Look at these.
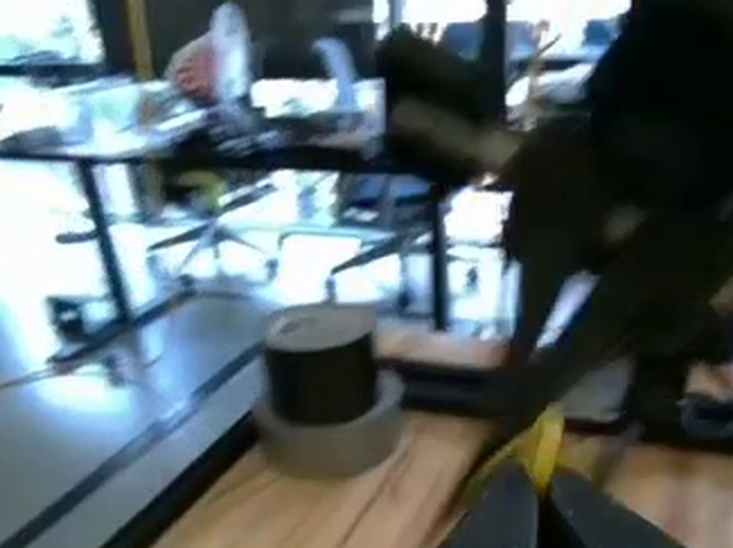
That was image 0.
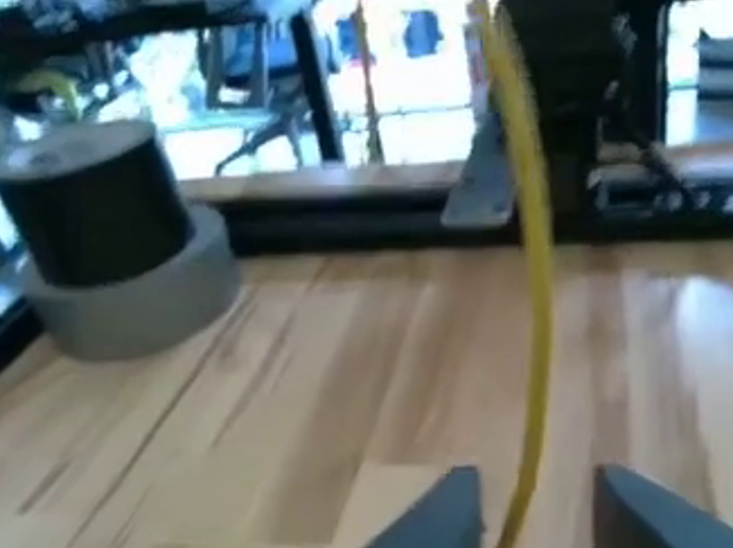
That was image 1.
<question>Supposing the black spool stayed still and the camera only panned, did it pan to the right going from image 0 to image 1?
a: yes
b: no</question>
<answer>a</answer>
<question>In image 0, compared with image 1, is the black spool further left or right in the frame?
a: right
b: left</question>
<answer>a</answer>
